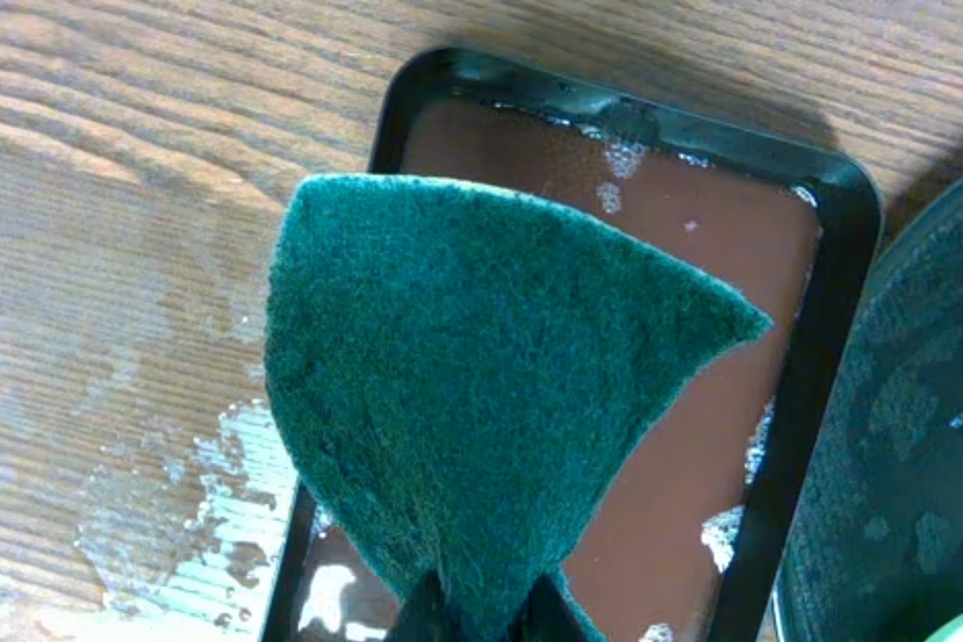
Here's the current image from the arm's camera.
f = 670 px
Would you mind estimating how wide the green scouring sponge is? (in inches)
Answer: 2 inches.
